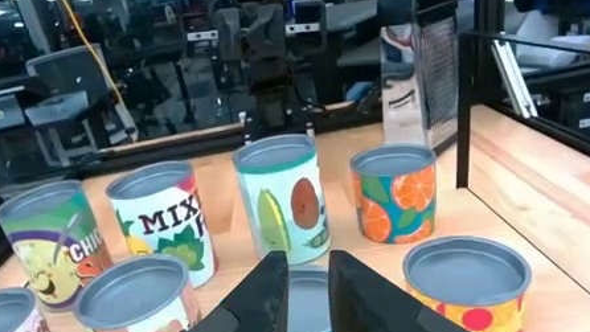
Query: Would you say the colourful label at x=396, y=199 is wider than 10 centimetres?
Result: no
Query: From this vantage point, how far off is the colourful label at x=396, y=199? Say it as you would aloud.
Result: thirty-one centimetres
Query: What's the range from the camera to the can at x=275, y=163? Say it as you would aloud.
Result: thirty-two centimetres
